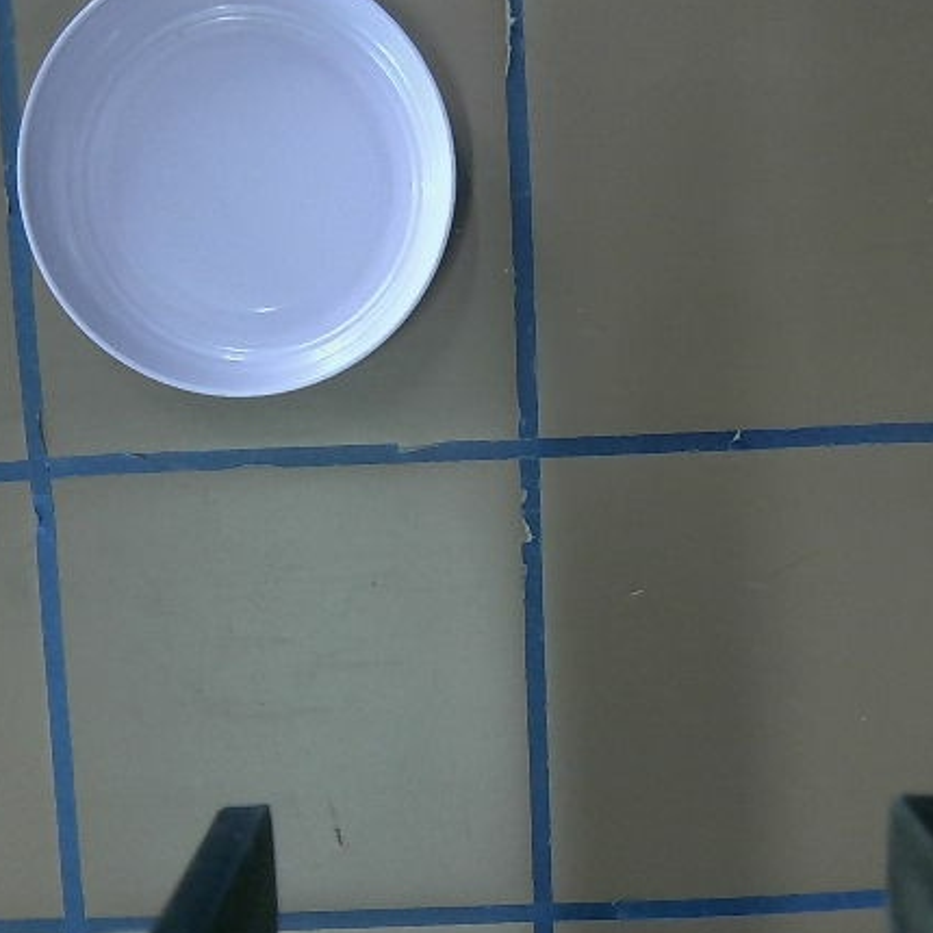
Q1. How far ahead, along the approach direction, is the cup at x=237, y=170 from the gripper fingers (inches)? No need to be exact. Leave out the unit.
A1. 13

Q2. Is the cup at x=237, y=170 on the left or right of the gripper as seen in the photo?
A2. left

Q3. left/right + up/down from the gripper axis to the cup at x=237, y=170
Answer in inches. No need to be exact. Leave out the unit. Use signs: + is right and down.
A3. [-5, -6]

